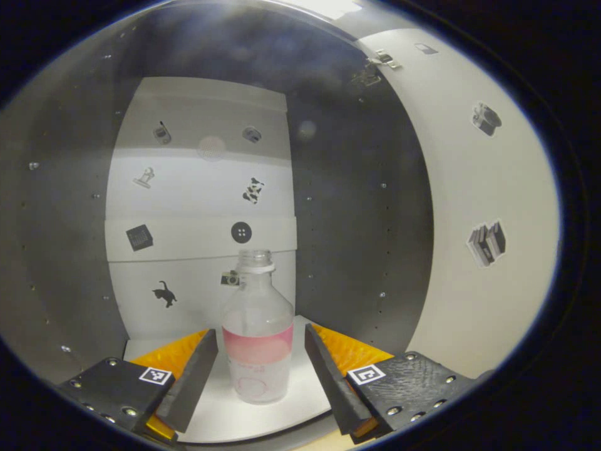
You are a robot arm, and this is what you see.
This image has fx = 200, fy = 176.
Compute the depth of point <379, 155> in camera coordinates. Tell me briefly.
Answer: 24.9 centimeters or so.
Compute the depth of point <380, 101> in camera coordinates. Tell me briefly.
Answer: 22.3 centimeters or so.
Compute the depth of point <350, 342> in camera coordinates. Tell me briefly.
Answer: 11.3 centimeters or so.
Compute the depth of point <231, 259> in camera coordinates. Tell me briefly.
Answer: 32.9 centimeters or so.
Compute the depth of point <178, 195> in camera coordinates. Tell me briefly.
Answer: 27.9 centimeters or so.
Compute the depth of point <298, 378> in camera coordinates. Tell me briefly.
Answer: 19.2 centimeters or so.
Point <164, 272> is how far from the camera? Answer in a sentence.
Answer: I'd estimate 26.0 centimeters.
